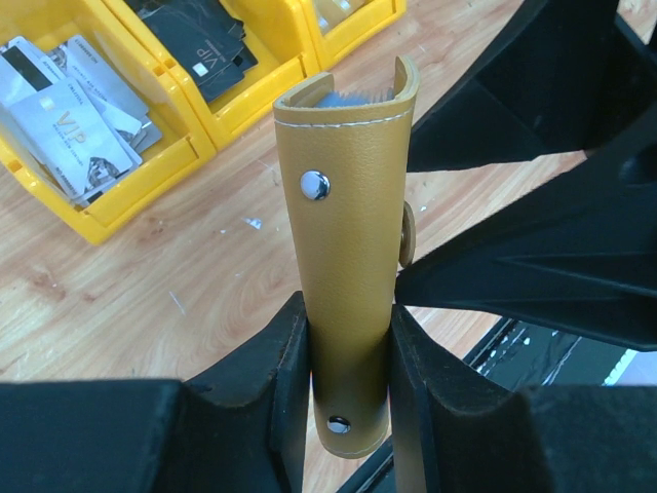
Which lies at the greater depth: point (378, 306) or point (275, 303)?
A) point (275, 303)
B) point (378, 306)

A

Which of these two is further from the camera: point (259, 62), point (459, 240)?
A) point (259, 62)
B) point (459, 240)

A

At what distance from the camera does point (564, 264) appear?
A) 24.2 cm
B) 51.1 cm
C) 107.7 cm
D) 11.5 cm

D

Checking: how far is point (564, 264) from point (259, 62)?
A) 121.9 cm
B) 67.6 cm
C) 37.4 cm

C

